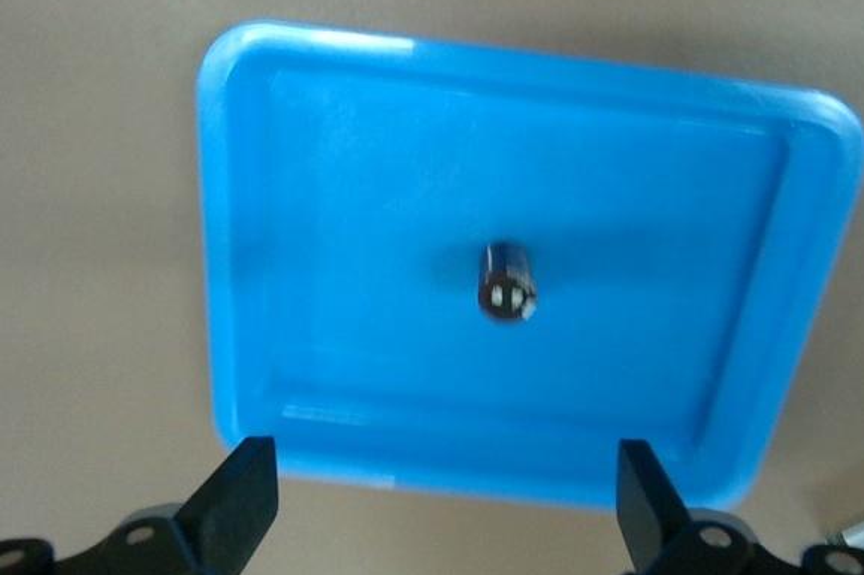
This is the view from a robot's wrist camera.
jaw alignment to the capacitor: right: 22 mm / up: 35 mm
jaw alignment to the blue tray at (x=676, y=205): right: 119 mm / up: 75 mm
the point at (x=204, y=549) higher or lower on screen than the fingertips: lower
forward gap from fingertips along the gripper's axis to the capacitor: 131 mm
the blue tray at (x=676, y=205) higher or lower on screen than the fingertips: higher
